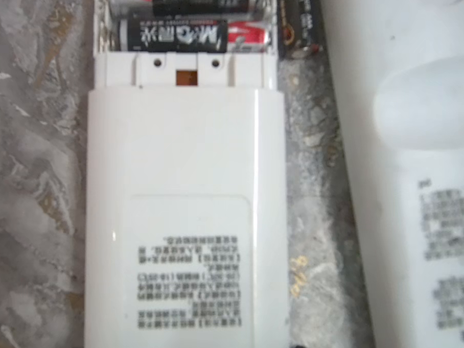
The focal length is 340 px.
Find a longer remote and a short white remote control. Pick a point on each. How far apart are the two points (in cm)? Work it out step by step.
Longer remote: pixel (450, 133), depth: about 8.7 cm
Short white remote control: pixel (184, 202), depth: about 8.7 cm
Offset across the image: about 6.9 cm
Depth offset = 8.7 - 8.7 = 0.0 cm
Total distance = sqrt(offset across the image^2 + depth offset^2) = sqrt(6.9^2 + 0.0^2) = 6.9 cm
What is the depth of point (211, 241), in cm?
8.7
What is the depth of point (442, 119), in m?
0.09
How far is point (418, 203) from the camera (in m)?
0.09
